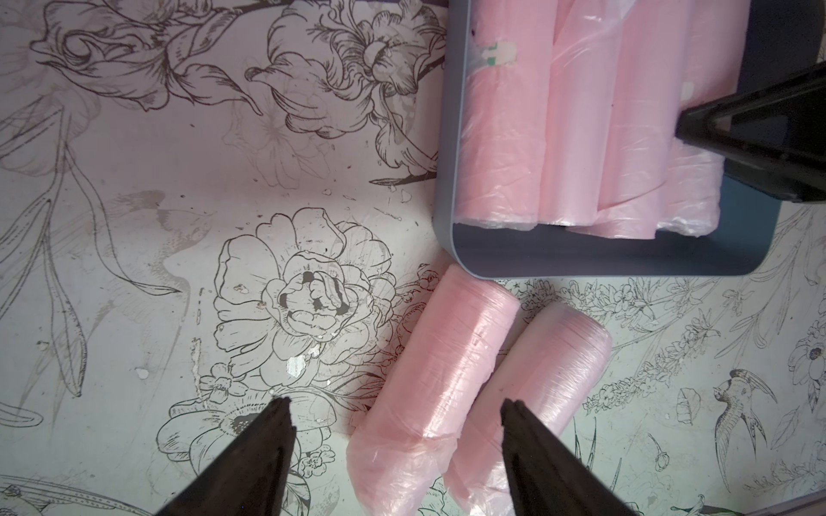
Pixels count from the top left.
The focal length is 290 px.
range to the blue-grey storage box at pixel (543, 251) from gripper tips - 0.161 m
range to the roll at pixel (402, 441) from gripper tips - 0.076 m
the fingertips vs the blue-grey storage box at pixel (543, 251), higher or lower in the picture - lower
